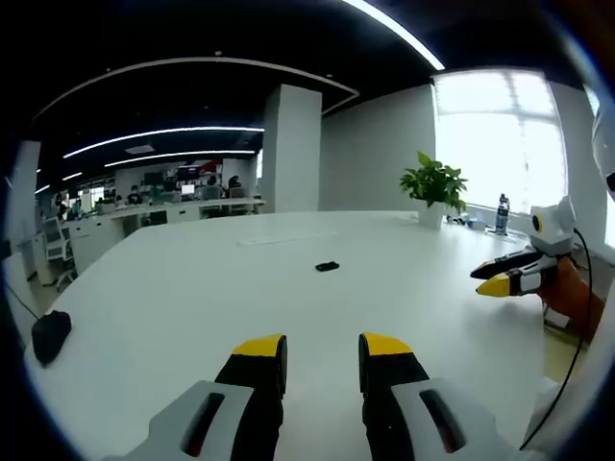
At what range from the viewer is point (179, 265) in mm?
300

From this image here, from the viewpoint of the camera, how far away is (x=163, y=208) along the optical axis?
168.9 centimetres

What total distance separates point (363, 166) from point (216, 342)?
3.345m

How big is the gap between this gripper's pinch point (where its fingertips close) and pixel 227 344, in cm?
8.8

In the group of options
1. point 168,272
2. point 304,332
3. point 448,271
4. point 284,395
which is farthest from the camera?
point 448,271

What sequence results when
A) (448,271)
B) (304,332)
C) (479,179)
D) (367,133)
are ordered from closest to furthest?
(304,332) < (448,271) < (479,179) < (367,133)

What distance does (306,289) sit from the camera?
262 millimetres

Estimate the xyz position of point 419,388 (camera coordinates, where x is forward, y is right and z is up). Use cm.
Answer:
(5.1, 3.7, -5.4)

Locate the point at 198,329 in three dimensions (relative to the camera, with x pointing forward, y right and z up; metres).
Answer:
(0.155, -0.111, -0.087)

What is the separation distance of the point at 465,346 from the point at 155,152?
636.8 cm

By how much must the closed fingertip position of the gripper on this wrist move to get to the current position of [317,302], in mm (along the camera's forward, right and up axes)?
(107, 5, -25)

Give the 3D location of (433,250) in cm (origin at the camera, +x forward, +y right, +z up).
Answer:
(47.6, 31.6, -3.1)

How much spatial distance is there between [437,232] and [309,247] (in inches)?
22.31

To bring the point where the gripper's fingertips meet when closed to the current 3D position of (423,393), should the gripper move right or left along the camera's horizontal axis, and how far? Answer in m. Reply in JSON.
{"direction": "right", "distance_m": 0.040}

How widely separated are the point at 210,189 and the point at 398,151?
2.857m

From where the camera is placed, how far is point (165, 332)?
138mm

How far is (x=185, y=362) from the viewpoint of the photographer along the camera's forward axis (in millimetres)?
115

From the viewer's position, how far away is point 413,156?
91.16 inches

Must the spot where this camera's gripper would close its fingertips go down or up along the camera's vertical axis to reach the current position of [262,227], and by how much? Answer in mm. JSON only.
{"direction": "up", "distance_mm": 89}

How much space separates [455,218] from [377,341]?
4.422ft

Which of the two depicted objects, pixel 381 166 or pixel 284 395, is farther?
pixel 381 166

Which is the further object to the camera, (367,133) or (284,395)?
(367,133)

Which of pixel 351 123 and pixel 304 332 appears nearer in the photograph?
pixel 304 332

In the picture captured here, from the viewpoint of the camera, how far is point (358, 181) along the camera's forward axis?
10.639ft

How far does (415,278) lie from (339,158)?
11.986 feet

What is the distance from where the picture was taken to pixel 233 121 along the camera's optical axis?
3904mm

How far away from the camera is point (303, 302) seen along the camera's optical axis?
0.230 meters
